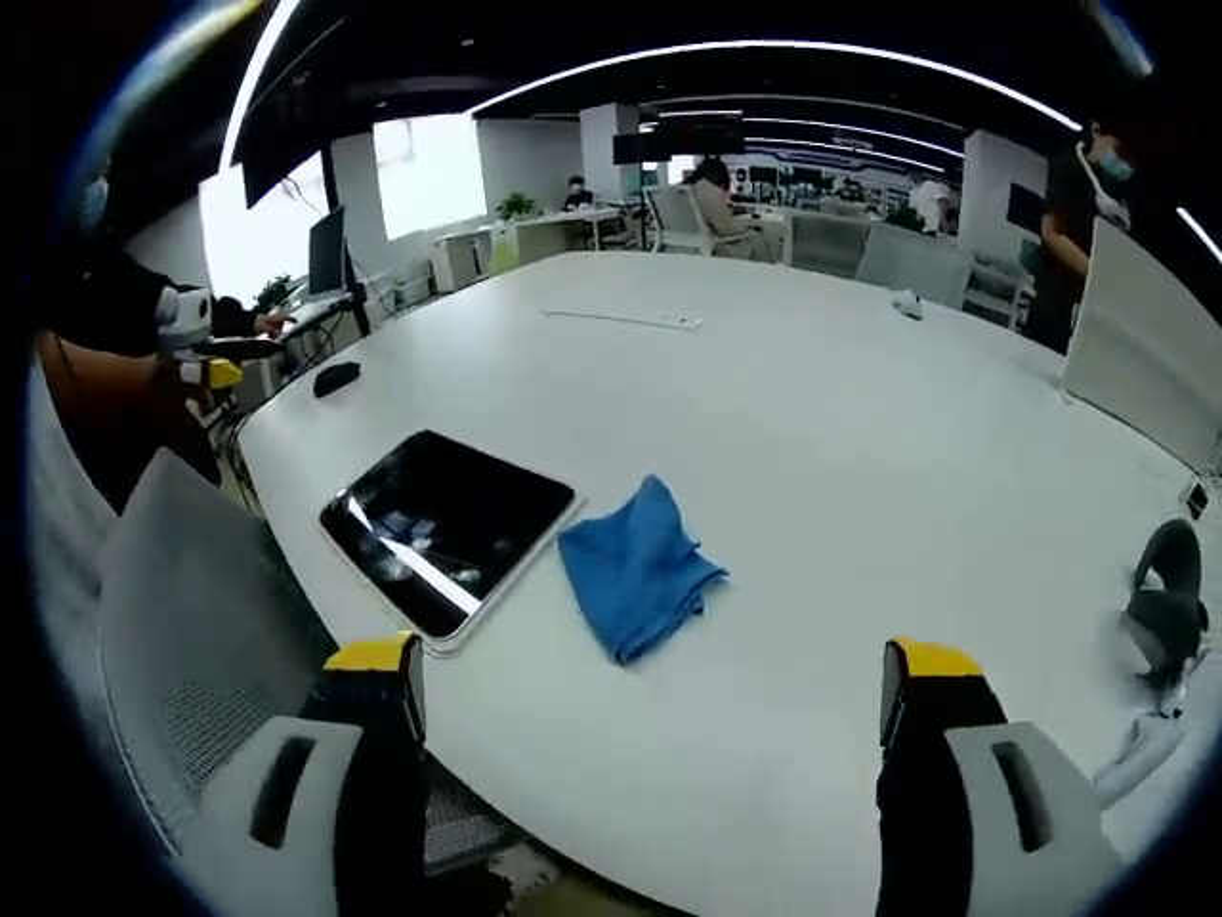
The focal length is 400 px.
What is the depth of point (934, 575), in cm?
22.1
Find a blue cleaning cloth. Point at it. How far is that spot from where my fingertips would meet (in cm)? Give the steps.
Where the fingertips would meet: at (663, 627), depth ~ 12.8 cm
Blue cleaning cloth: at (638, 574), depth ~ 23.6 cm
Forward = object depth - fingertip depth = 23.6 - 12.8 = 10.8 cm
Right of the fingertips ~ -0.6 cm
Down from the fingertips ~ 1.1 cm
Distance = sqrt(forward**2 + right**2 + down**2) = sqrt(10.8**2 + (-0.6)**2 + 1.1**2) = 10.9 cm
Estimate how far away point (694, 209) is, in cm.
178.6
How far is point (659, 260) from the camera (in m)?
1.074
